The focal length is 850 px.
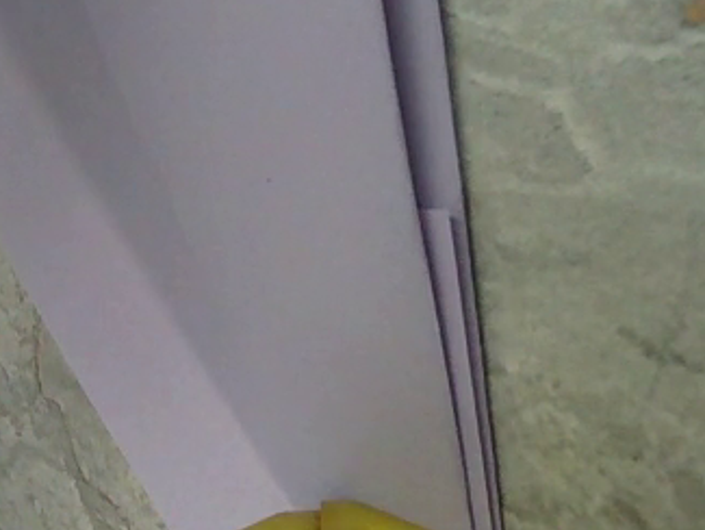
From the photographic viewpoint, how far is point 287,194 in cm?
9.0

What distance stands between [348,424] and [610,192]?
39mm

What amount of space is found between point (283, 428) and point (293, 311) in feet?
0.048

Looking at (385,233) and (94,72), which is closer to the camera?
(385,233)

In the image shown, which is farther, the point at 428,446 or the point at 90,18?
the point at 90,18

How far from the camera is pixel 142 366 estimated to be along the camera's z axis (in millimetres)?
119

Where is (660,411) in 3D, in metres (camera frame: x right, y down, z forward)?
(0.024, 0.011, 0.068)

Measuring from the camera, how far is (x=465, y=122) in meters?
0.075

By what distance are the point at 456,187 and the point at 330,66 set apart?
18 millimetres

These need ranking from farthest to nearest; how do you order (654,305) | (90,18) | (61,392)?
(61,392) > (90,18) > (654,305)

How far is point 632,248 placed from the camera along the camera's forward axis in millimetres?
67

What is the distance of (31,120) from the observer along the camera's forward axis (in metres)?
0.127

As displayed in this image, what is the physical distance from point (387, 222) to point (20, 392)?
0.319ft

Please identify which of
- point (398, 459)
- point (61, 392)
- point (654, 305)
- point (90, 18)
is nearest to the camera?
point (654, 305)

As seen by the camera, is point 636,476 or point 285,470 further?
point 285,470

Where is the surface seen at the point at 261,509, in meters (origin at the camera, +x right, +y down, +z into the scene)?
(-0.011, 0.030, 0.105)

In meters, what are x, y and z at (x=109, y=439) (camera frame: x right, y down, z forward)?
(-0.038, 0.027, 0.131)

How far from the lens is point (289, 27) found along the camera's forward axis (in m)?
0.084

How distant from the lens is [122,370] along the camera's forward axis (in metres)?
0.122

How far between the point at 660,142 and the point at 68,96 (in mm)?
85

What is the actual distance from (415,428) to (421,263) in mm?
17

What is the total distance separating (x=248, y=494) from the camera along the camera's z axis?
106 millimetres

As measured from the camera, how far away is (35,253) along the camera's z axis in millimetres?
135
